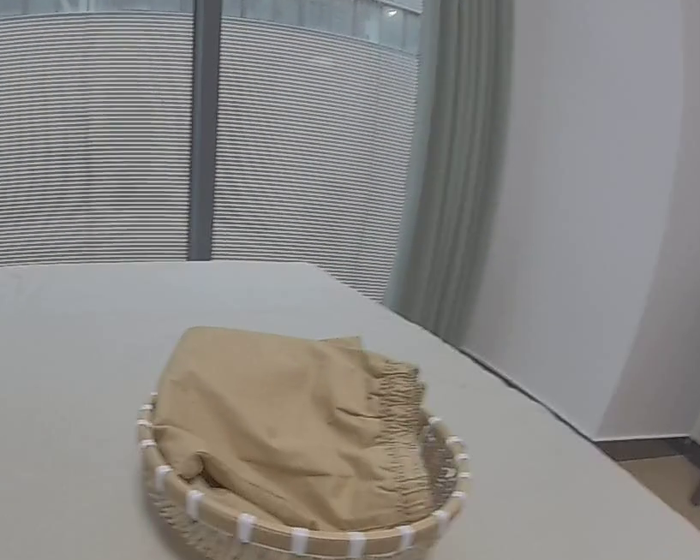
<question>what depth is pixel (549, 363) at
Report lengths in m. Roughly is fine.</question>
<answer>about 1.73 m</answer>
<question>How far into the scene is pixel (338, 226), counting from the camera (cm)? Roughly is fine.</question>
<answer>about 187 cm</answer>
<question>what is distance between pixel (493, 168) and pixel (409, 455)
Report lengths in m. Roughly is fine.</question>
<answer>about 1.76 m</answer>
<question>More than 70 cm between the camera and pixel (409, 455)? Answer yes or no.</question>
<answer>no</answer>
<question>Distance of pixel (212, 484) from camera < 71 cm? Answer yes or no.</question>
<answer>yes</answer>
